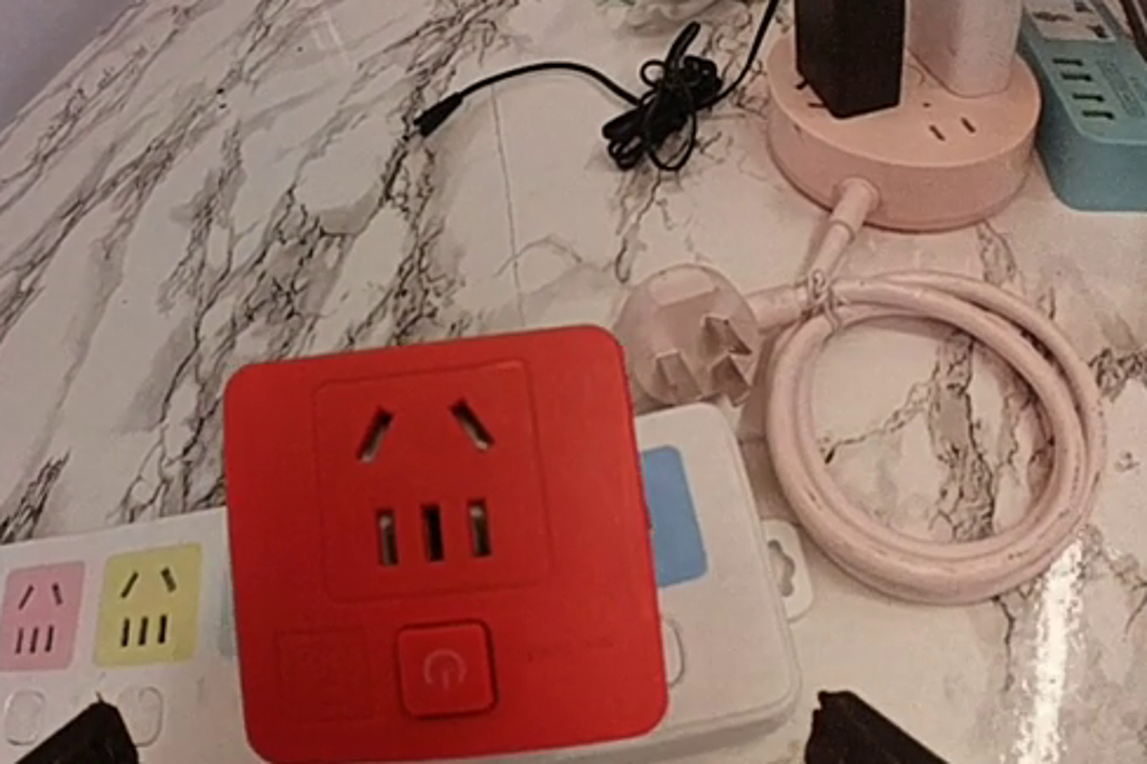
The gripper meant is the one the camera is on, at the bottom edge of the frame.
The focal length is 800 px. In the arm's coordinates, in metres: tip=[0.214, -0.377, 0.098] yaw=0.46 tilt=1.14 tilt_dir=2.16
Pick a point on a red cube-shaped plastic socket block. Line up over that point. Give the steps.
Red cube-shaped plastic socket block: pixel (445, 591)
Going straight down, the gripper lands at: (477, 760)
Error right in the picture ≈ -0.001 m
Error up in the picture ≈ 0.022 m
Picture right, in the arm's axes = (cos(yaw), sin(yaw)) = (cos(0.46), sin(0.46)) = (0.896, 0.444)
Picture up, in the arm's axes = (-sin(yaw), cos(yaw)) = (-0.444, 0.896)
Move = error right * picture right + error up * picture up = -0.001 * (0.896, 0.444) + 0.022 * (-0.444, 0.896) = (-0.011, 0.019) m
New position = tip + move = (0.214, -0.377) + (-0.011, 0.019) = (0.203, -0.358) m
Distance to move = sqrt((-0.011)^2 + 0.019^2) = 0.022 m
Lined up already (within 0.02 m)? 0.022 >= 0.02, so no
